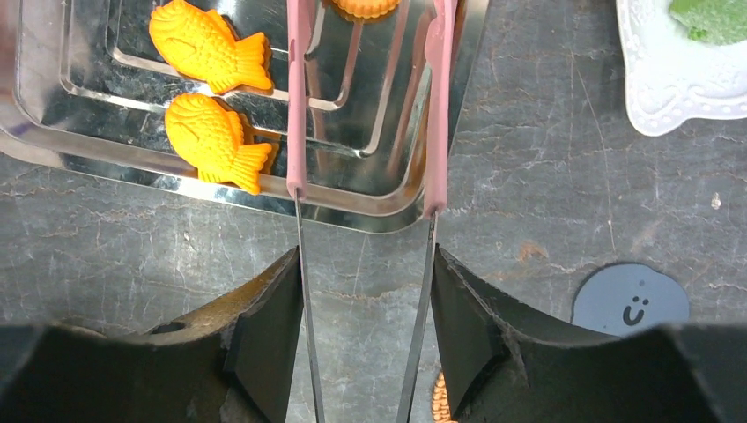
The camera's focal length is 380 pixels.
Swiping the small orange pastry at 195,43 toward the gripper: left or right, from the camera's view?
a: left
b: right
b
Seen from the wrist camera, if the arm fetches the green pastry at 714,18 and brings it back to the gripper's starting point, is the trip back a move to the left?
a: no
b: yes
b
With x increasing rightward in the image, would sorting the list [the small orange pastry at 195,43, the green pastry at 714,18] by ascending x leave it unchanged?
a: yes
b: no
a
